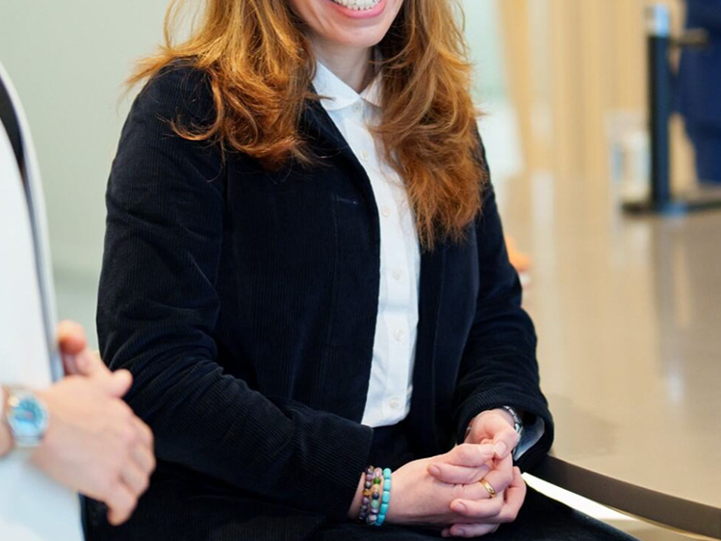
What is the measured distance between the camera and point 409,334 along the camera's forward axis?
2.07 m

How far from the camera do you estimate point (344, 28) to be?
80.9 inches

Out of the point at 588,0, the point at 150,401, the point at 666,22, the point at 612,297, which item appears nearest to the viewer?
the point at 150,401

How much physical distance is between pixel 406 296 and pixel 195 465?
1.09ft

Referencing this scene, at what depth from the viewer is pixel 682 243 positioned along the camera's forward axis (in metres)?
3.11

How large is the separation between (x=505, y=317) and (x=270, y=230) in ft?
1.22

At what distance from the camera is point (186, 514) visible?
1950mm

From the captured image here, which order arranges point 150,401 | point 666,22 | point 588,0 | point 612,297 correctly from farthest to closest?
point 588,0 → point 666,22 → point 612,297 → point 150,401

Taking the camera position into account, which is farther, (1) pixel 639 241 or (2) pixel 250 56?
(1) pixel 639 241

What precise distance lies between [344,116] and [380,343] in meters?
0.29

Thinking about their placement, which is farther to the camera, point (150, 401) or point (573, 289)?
point (573, 289)

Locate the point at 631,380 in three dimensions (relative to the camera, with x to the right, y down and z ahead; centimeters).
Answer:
(35, 14, 220)

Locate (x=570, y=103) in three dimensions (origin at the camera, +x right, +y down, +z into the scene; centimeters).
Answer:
(74, -59, 597)

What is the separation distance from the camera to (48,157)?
16.9ft

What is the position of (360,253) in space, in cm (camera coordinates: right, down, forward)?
(0, -2, 201)

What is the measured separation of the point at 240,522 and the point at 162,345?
22 centimetres

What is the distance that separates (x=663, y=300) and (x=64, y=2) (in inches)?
111

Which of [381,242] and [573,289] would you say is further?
[573,289]

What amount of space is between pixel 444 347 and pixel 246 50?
435 millimetres

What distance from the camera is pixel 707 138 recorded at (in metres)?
4.29

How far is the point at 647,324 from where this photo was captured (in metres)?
2.49

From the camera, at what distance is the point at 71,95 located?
16.6 feet

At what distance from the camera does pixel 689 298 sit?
2.64m
